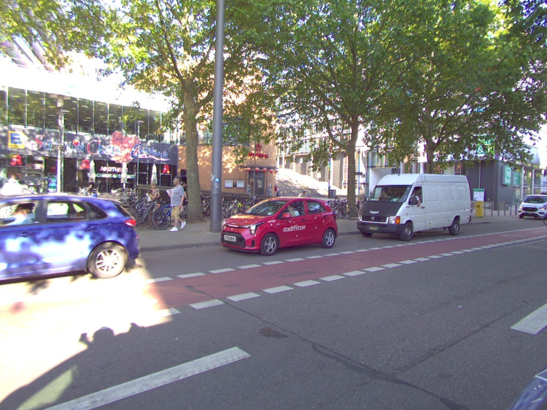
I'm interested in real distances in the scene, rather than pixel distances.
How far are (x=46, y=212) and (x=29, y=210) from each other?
506mm

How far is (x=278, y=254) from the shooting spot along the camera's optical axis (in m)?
9.16

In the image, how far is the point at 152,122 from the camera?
4653cm

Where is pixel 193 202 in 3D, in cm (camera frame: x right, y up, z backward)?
(-360, 11, -1594)

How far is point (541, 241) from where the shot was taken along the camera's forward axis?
13.5 meters

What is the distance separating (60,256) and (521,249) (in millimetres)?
11970

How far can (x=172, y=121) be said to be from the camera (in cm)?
2215

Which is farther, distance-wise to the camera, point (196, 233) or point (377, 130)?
point (377, 130)

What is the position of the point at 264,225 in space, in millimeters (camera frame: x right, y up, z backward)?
(-233, -487, -9046)

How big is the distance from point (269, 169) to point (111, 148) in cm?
1797

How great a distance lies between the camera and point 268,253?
907cm

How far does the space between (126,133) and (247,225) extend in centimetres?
3516

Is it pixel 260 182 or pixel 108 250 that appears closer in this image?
pixel 108 250

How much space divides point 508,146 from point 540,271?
2689 cm

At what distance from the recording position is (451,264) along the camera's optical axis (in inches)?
325

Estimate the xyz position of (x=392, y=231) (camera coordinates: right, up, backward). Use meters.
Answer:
(4.25, -0.92, -13.10)

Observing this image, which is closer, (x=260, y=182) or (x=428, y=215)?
(x=428, y=215)

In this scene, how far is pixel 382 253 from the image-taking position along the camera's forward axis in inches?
380

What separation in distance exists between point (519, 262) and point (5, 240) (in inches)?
407

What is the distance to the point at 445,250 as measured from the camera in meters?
10.4

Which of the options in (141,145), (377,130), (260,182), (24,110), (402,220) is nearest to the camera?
(402,220)

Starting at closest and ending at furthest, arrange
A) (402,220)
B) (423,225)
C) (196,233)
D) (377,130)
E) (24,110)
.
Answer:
(196,233) → (402,220) → (423,225) → (377,130) → (24,110)

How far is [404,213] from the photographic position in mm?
13021
